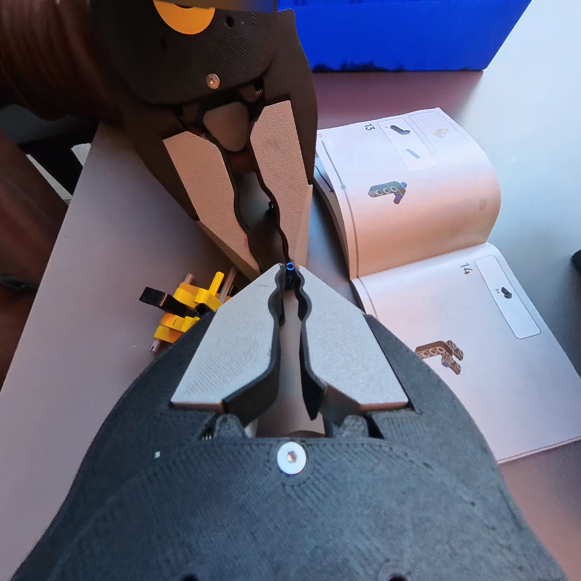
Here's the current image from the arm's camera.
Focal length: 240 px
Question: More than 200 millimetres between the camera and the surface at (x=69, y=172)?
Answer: yes

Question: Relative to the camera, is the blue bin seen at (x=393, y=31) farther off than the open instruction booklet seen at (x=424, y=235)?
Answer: yes

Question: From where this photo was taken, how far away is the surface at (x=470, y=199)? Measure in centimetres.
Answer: Somewhere near 15.3 centimetres.

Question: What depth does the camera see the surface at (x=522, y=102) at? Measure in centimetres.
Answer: 22.1 centimetres or so.

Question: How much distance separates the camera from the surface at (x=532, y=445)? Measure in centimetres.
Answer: 12.9 centimetres.

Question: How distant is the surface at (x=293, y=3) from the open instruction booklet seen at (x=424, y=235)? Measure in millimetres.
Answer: Just about 227 millimetres.

